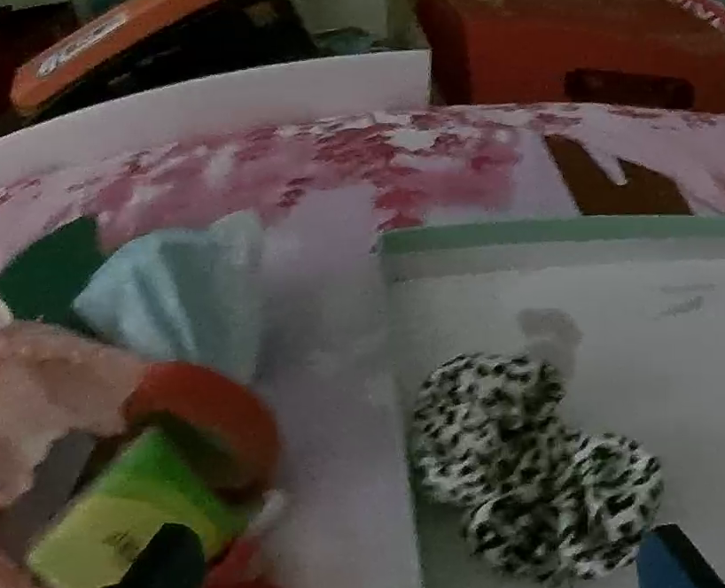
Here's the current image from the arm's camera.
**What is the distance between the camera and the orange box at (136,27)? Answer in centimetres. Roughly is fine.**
35 centimetres.

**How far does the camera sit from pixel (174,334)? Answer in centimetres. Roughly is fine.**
18 centimetres.

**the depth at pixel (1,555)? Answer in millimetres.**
151 millimetres.

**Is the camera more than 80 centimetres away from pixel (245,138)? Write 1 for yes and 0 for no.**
0

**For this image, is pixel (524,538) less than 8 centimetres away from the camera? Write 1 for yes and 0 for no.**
0

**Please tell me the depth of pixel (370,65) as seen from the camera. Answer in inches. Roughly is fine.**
16 inches.

